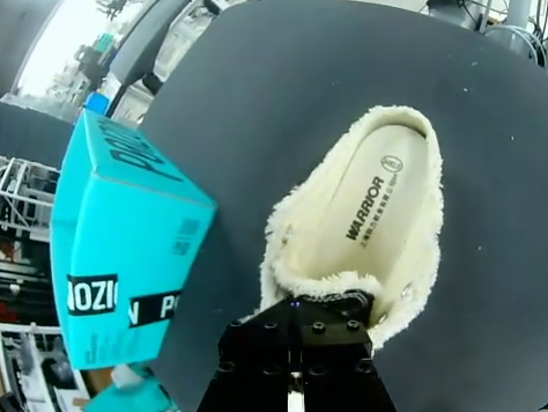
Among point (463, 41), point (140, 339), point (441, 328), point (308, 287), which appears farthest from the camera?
point (140, 339)

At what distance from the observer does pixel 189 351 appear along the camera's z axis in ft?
0.91

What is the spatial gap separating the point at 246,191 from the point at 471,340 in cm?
26.5

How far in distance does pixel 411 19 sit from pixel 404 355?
14.40 inches

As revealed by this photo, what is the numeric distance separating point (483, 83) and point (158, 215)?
35.1 centimetres

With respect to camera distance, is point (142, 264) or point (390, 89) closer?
point (390, 89)

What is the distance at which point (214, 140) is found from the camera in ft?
1.06

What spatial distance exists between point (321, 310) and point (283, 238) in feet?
0.14

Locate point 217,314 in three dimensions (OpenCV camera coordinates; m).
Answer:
(-0.067, 0.124, 0.260)

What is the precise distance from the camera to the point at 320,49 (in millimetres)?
260

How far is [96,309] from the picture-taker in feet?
0.66

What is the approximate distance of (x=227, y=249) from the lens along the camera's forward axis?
27.0cm

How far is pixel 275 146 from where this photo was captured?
10.33 inches

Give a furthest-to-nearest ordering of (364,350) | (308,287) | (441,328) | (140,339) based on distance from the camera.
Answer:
(140,339) > (441,328) > (308,287) > (364,350)

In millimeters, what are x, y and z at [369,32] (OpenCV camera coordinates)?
(111, -214, 228)

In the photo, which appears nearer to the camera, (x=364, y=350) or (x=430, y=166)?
(x=364, y=350)

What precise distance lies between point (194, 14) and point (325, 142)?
10.940 feet

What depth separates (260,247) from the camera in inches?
9.68

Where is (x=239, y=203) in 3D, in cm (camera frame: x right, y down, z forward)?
(-3.8, -0.3, 27.3)

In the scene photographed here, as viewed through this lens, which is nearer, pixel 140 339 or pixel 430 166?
pixel 430 166

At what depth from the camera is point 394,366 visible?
15.2 cm

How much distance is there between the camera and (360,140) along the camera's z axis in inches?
6.38

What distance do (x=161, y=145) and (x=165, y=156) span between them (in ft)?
0.13
